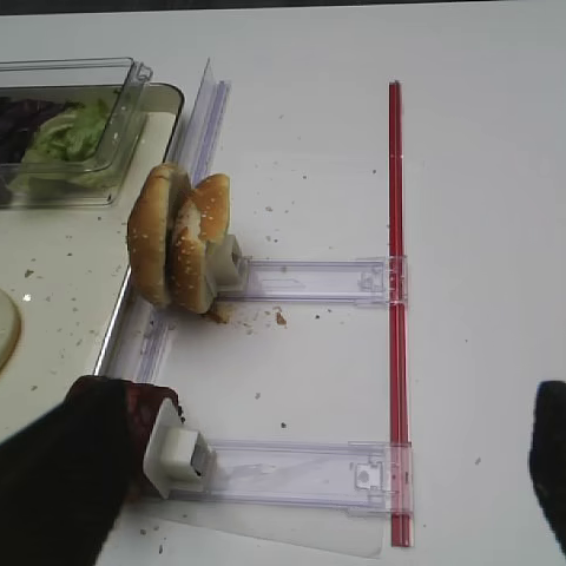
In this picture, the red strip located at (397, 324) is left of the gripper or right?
right

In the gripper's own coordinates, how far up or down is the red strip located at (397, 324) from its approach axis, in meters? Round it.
down: 0.10

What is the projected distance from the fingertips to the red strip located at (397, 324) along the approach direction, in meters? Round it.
0.23

